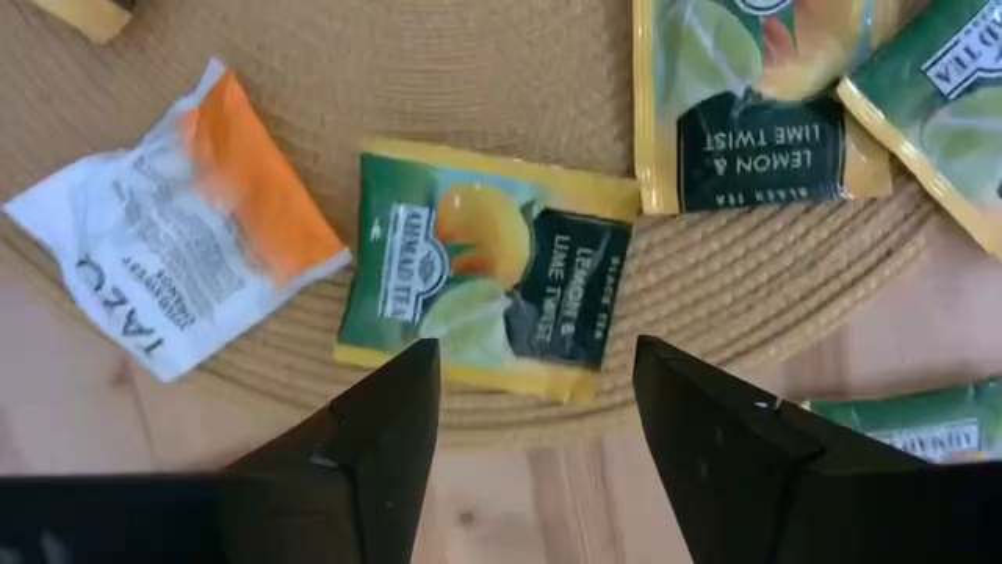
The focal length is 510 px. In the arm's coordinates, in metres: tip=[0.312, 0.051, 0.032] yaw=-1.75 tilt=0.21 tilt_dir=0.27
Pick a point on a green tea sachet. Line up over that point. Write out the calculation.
Green tea sachet: at (495, 234)
Going straight down, the gripper lands at: (548, 322)
Offset right in the image ≈ -0.015 m
Offset up in the image ≈ 0.025 m
Image right, in the arm's axes = (cos(yaw), sin(yaw)) = (cos(-1.75), sin(-1.75)) = (-0.178, -0.984)
Image up, in the arm's axes = (-sin(yaw), cos(yaw)) = (0.984, -0.178)
Move = offset right * image right + offset up * image up = -0.015 * (-0.178, -0.984) + 0.025 * (0.984, -0.178) = (0.027, 0.010) m
New position = tip + move = (0.312, 0.051) + (0.027, 0.010) = (0.339, 0.061) m
Distance to move = sqrt(0.027^2 + 0.010^2) = 0.029 m
Already lined up (within 0.02 m)? 0.029 >= 0.02, so no
